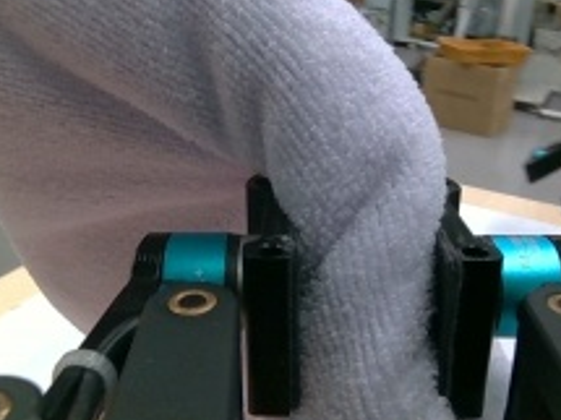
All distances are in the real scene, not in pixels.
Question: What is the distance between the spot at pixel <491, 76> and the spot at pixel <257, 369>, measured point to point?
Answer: 2.97 m

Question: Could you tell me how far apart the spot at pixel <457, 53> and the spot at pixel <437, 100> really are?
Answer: 0.27 m

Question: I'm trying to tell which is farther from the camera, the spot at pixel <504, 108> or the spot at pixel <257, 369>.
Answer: the spot at pixel <504, 108>

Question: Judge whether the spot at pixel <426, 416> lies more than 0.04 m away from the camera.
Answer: yes

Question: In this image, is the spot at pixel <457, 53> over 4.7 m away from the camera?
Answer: no

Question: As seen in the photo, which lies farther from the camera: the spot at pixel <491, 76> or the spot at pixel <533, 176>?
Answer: the spot at pixel <491, 76>

